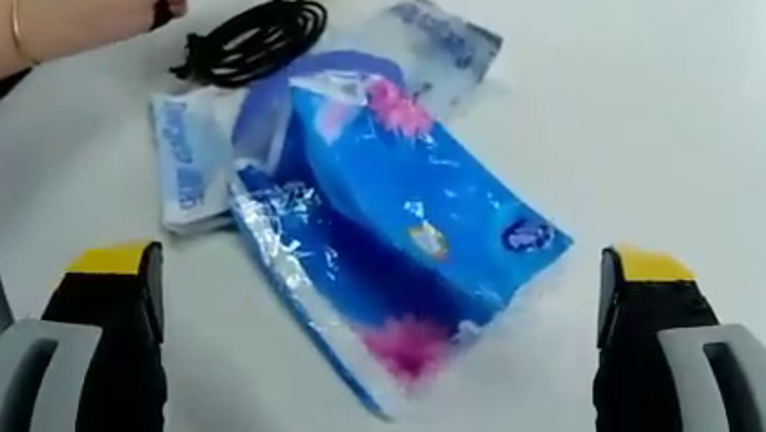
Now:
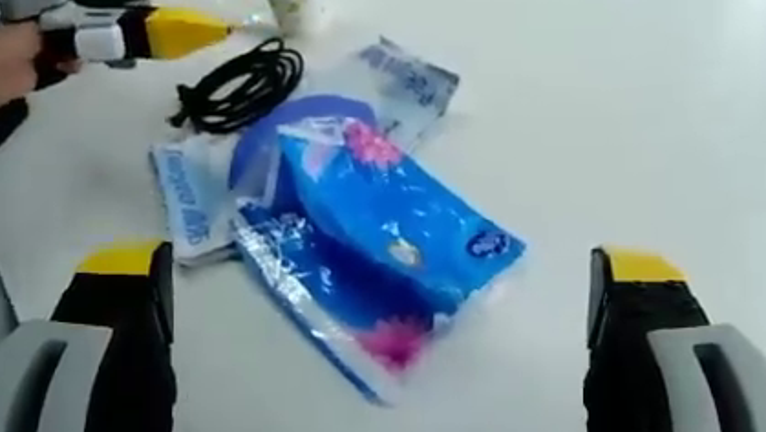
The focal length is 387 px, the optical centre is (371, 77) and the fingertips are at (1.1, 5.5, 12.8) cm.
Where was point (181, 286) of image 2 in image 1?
[170, 262]
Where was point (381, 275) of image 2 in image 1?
[397, 264]
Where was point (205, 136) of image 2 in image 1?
[212, 89]
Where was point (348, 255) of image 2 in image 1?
[360, 236]
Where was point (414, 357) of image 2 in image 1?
[429, 367]
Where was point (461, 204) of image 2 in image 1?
[498, 185]
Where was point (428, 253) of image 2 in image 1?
[456, 241]
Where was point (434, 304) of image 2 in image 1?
[464, 310]
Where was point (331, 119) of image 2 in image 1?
[354, 75]
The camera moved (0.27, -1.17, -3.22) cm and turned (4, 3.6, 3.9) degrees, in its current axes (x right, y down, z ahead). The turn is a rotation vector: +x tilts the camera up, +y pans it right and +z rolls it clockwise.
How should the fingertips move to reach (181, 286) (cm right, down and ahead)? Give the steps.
Match in image 1: (170, 262)
Lens distortion: too large to triangulate
Estimated depth ≈ 18.8 cm
Right of the camera ≈ -11.5 cm
Down from the camera ≈ 12.6 cm
Offset = (right, down, depth) - fingertips = (-11.5, 12.6, 18.8) - (1.1, 5.5, 12.8) = (-12.6, 7.1, 6.0) cm
Would closing now pinch that exact spot? no
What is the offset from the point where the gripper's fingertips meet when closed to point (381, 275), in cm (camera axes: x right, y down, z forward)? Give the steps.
Match in image 1: (397, 264)
Lens distortion: too large to triangulate
Estimated depth ≈ 15.5 cm
Right of the camera ≈ 0.4 cm
Down from the camera ≈ 8.7 cm
Offset = (right, down, depth) - fingertips = (0.4, 8.7, 15.5) - (1.1, 5.5, 12.8) = (-0.7, 3.2, 2.7) cm
Would closing now pinch that exact spot? no
